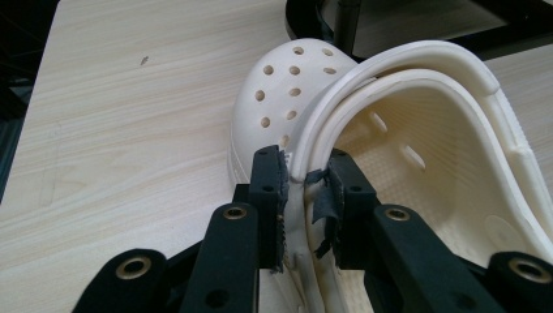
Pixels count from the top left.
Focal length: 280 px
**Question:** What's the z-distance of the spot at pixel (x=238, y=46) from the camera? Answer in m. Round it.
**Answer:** 0.31m.

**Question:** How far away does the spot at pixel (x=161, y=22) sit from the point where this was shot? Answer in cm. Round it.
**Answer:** Depth: 35cm.

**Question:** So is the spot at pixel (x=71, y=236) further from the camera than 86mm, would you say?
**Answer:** yes

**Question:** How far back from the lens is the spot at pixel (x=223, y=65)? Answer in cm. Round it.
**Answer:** Its depth is about 29cm.

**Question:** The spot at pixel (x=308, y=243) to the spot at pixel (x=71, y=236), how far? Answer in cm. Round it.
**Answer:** Around 18cm.

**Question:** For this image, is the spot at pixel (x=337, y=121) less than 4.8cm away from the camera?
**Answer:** no

